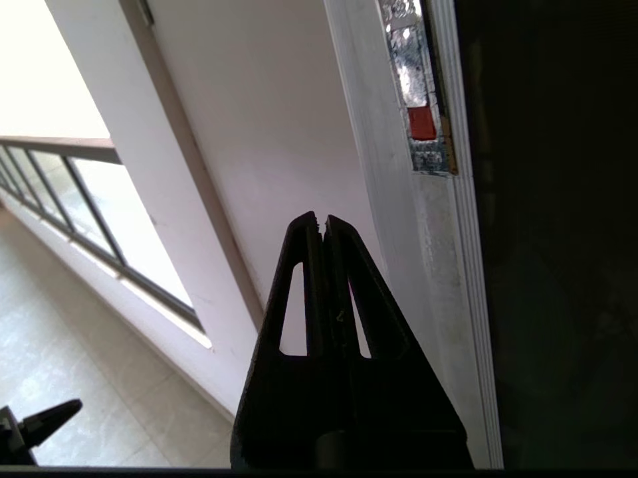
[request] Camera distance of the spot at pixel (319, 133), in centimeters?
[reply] roughly 59.7 cm
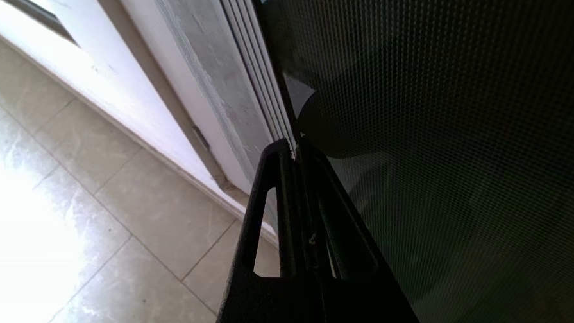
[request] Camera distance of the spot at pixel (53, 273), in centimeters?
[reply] roughly 152.0 cm
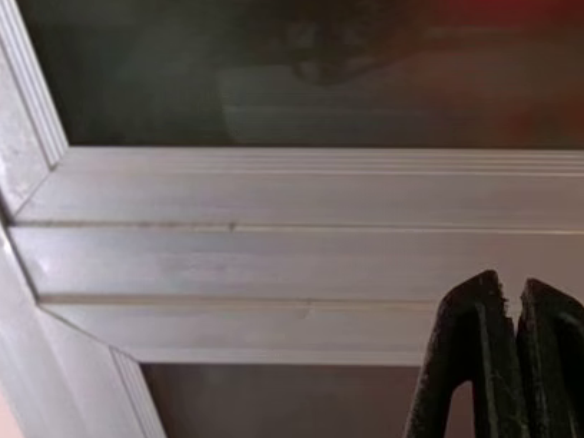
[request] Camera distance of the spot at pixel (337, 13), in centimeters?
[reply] roughly 30.1 cm
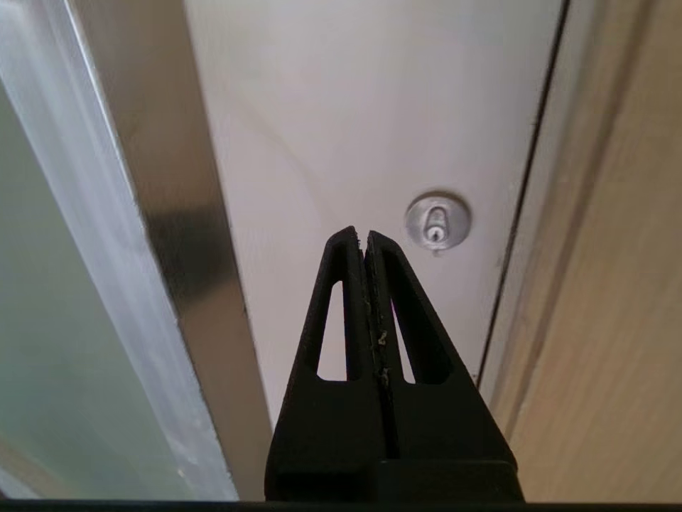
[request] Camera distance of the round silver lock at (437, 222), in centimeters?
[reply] roughly 35.9 cm
